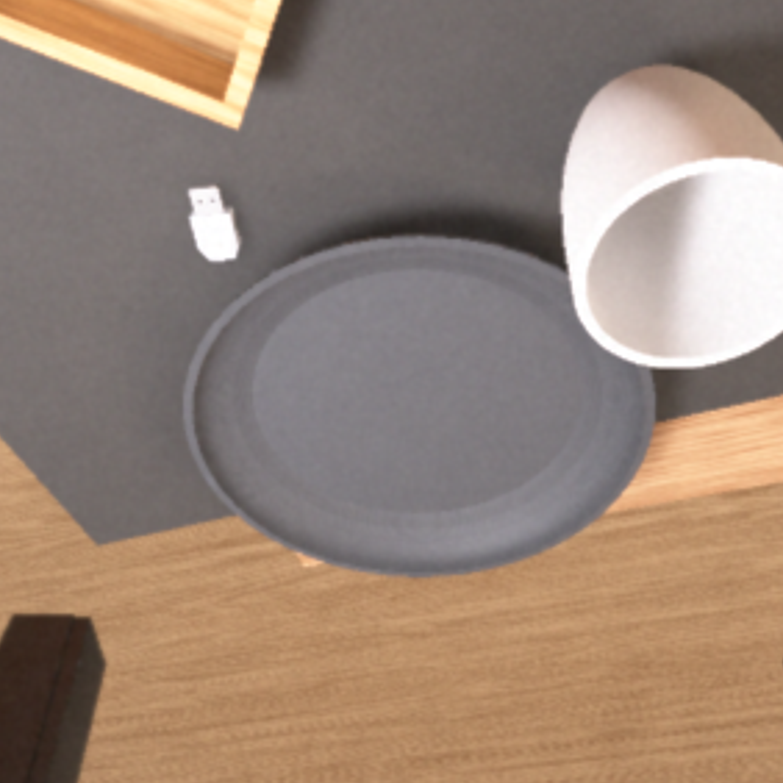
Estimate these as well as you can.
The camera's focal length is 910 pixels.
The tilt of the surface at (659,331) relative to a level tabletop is 89 deg.
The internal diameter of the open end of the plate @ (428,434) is 21.3 centimetres.
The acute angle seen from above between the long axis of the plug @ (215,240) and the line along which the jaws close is 83 deg.
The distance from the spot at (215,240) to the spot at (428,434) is 14.8 centimetres.
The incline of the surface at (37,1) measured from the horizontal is 89 deg.
